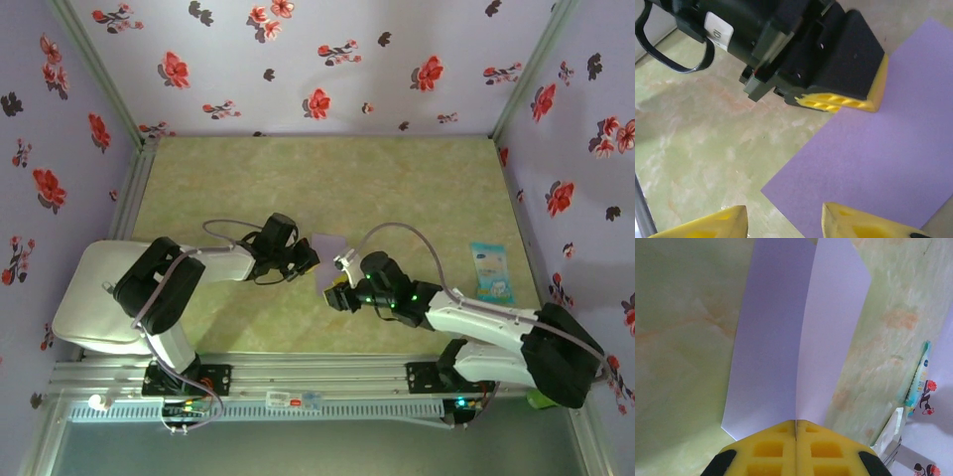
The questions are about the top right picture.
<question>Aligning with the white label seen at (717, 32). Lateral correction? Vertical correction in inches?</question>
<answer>left by 1.5 inches, then up by 2.9 inches</answer>
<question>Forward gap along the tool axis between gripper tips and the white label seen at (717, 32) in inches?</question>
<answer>2.5 inches</answer>
